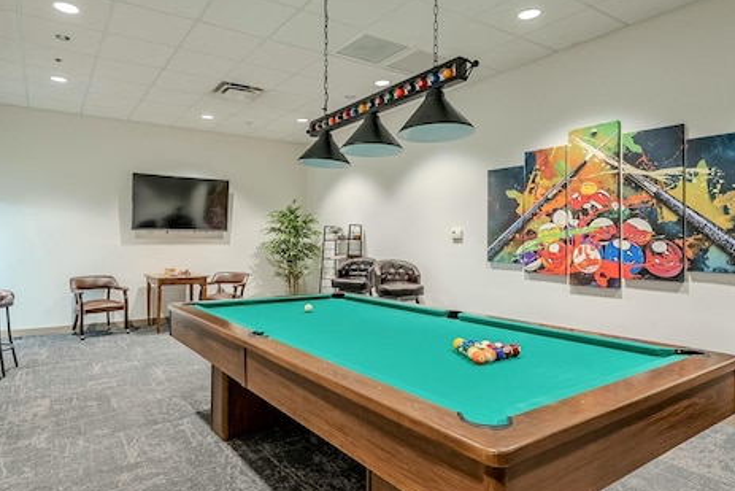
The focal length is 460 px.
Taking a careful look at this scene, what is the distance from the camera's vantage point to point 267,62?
4.40m

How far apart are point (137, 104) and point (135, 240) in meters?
1.95

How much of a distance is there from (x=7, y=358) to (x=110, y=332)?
1.36 metres

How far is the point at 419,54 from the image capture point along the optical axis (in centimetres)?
434

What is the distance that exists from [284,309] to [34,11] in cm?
292

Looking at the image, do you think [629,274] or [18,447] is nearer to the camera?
[18,447]

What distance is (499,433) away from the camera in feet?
3.46

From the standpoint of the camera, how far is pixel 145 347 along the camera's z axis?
510 centimetres

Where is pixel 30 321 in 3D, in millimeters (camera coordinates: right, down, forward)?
(-4370, 989, 5554)

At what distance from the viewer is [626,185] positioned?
12.4ft

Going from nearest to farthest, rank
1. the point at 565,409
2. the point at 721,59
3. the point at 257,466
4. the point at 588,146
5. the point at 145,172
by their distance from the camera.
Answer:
the point at 565,409 → the point at 257,466 → the point at 721,59 → the point at 588,146 → the point at 145,172

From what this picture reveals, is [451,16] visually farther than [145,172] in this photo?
No

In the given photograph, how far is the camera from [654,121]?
367 centimetres

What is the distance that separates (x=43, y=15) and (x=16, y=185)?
3.11 metres

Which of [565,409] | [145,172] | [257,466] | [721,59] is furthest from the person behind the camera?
[145,172]

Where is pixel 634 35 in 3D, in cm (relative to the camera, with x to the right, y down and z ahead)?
(206, -163, 380)

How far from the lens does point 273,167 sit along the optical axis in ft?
25.2

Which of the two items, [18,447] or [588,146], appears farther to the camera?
[588,146]

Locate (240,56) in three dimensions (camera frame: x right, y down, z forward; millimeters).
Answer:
(-1205, -1769, 4237)

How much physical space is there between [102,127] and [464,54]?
16.2 feet

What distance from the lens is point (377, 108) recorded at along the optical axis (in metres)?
2.98

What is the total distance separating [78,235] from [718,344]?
6.90 m

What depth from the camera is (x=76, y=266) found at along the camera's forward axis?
591 cm
